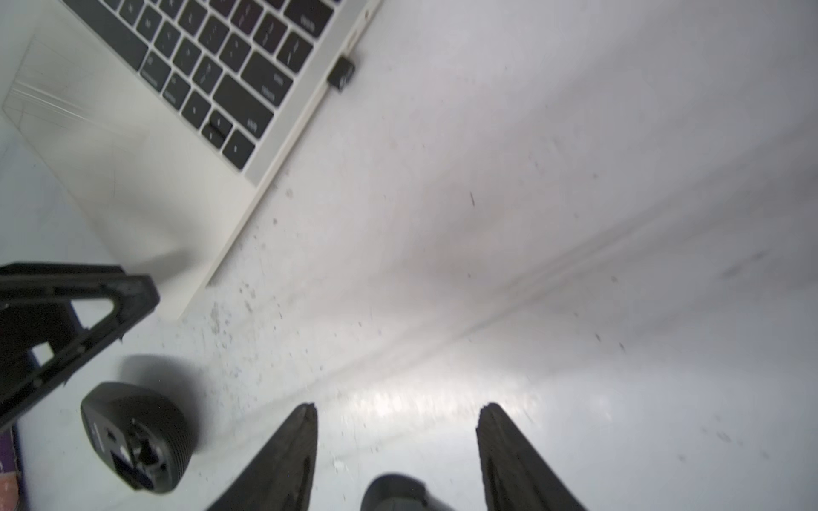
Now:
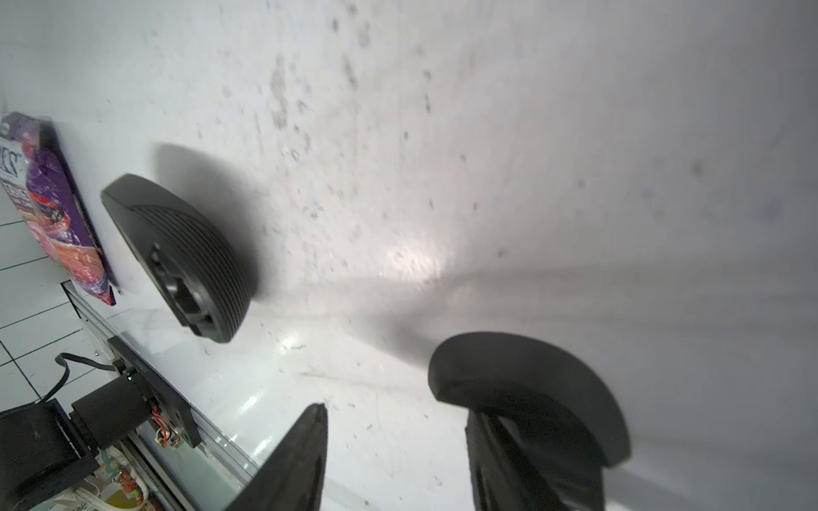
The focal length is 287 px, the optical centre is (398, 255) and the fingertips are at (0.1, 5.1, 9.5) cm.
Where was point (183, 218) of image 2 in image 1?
[149, 400]
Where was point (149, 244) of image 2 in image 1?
[127, 420]
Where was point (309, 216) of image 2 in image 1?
[233, 376]
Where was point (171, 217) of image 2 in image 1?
[140, 402]
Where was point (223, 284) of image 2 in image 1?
[177, 436]
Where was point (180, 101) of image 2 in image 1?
[151, 328]
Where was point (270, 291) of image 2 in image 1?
[208, 438]
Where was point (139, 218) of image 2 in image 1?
[119, 409]
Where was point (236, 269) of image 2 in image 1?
[184, 426]
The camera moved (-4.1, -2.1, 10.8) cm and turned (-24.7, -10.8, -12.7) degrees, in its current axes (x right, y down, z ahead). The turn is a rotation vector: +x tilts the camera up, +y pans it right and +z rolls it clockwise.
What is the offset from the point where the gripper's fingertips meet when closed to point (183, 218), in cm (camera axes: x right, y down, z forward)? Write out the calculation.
Same point in image 1: (149, 400)
Lens distortion: small
With the camera's turn undone = (149, 400) rotated by (24.7, 10.8, 12.7) degrees = (236, 217)
Disparity in x = 236 - 183 = 53 px
Pixels from centre = 236 - 398 = -162 px
Depth = (focal length * move right - pixels from centre * move ahead) / disparity = (287 * (-4.1) - (-162) * 10.8) / 53 = (-1176.7 - (-1749.6)) / 53 = 572.9 / 53 = 10.8 cm
Right of the camera = (x - centre x) * depth / focal length = (183 - 398) * 10.8 / 287 = -8.1 cm
Down from the camera = (y - centre y) * depth / focal length = (218 - 255) * 10.8 / 287 = -1.4 cm
Offset = (right, down, depth) - fingertips = (-8.1, -1.4, 10.8) - (0.1, 5.1, 9.5) = (-8.2, -6.5, 1.3) cm
Between the fingers? no
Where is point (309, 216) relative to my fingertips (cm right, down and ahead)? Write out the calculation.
Same point in image 1: (233, 376)
Lens distortion: small
With the camera's turn undone = (233, 376) rotated by (24.7, 10.8, 12.7) degrees = (299, 214)
Disparity in x = 299 - 309 = -10 px
Pixels from centre = 299 - 398 = -99 px
Depth = (focal length * move right - pixels from centre * move ahead) / disparity = (287 * (-4.1) - (-99) * 10.8) / (-10) = (-1176.7 - (-1069.2)) / (-10) = -107.5 / (-10) = 10.8 cm
Right of the camera = (x - centre x) * depth / focal length = (309 - 398) * 10.8 / 287 = -3.3 cm
Down from the camera = (y - centre y) * depth / focal length = (216 - 255) * 10.8 / 287 = -1.5 cm
Offset = (right, down, depth) - fingertips = (-3.3, -1.5, 10.8) - (0.1, 5.1, 9.5) = (-3.4, -6.6, 1.3) cm
Between the fingers? no
